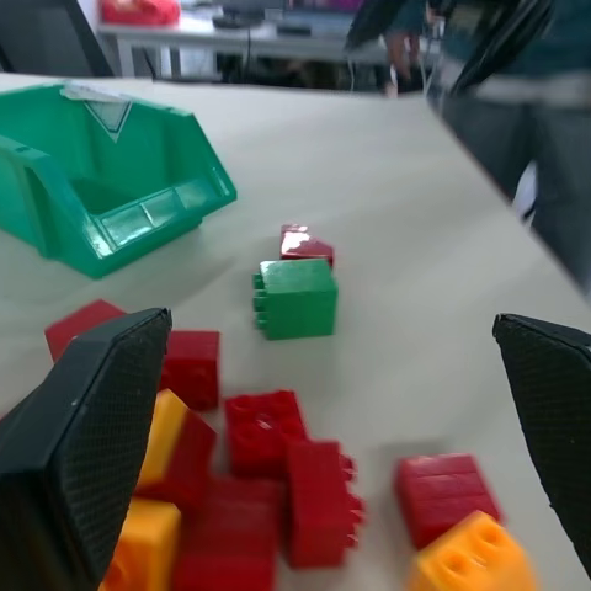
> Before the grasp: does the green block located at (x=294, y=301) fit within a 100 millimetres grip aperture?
yes
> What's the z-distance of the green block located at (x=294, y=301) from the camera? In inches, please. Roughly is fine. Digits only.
10
